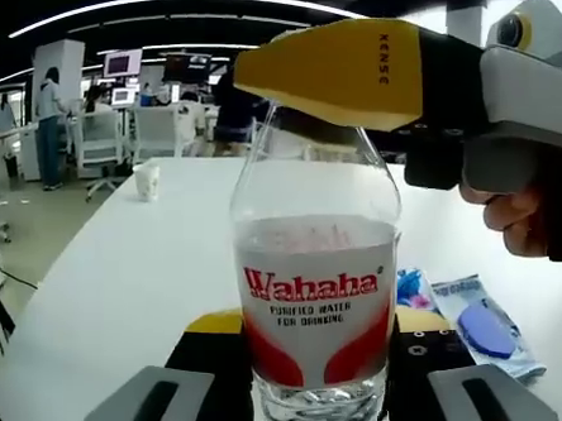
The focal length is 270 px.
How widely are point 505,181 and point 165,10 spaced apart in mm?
5627

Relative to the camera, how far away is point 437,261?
452 mm

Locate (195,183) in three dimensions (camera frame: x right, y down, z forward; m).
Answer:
(-0.251, -0.075, 0.756)

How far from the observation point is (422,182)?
0.374ft

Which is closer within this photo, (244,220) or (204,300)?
(244,220)

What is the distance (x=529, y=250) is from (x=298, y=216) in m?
0.12

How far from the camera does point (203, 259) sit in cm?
42.9

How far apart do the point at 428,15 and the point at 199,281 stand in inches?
165.06

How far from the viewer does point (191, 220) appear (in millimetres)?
551

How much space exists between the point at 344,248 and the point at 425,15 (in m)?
4.27

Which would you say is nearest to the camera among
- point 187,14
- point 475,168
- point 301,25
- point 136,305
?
point 475,168

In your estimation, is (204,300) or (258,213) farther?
(204,300)

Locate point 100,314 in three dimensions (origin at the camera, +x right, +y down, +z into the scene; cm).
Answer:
(-24.6, 14.0, 28.1)

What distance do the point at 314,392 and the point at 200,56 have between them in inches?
138.76

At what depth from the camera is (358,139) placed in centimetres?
7.7

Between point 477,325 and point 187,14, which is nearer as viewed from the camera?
point 477,325

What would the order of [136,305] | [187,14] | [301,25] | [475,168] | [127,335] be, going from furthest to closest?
[301,25], [187,14], [136,305], [127,335], [475,168]

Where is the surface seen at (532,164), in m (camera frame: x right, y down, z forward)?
(0.079, -0.014, 0.056)

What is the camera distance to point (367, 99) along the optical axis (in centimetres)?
5.7

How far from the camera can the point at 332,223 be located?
0.07 meters

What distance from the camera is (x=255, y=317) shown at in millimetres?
80

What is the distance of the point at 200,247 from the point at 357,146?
1.412 ft

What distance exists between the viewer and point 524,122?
44mm
